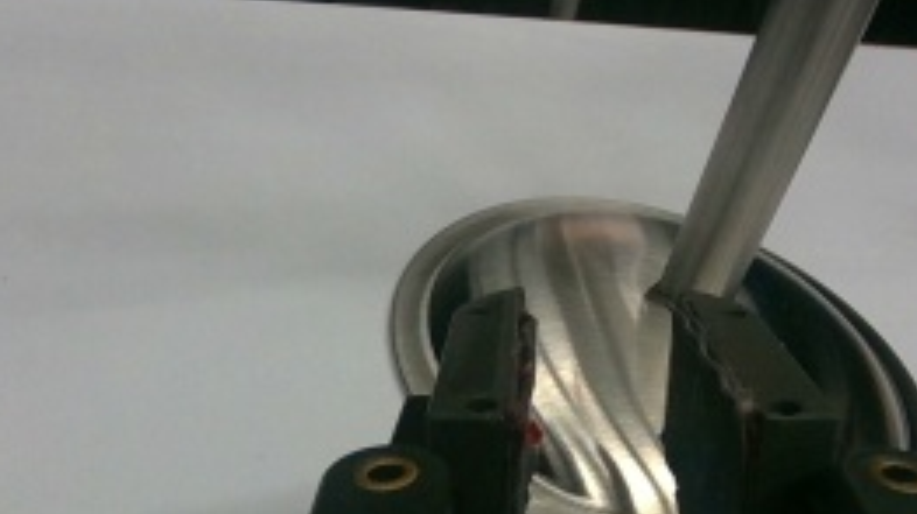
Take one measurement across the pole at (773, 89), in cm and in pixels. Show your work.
Physical span ~ 1.7 cm
Endpoints: (742, 76), (819, 110)
Span in pixels = sqrt((819 - 742)**2 + (110 - 76)**2) = 84 px
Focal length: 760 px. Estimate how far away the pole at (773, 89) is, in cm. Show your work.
Depth = focal length * physical span / span in pixels = 760 * 1.7 / 84 = 15.4 cm
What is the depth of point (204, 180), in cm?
22.3
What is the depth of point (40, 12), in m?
0.282
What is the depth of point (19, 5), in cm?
28.3
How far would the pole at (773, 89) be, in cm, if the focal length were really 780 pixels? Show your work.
Depth = focal length * physical span / span in pixels = 780 * 1.7 / 84 = 15.8 cm
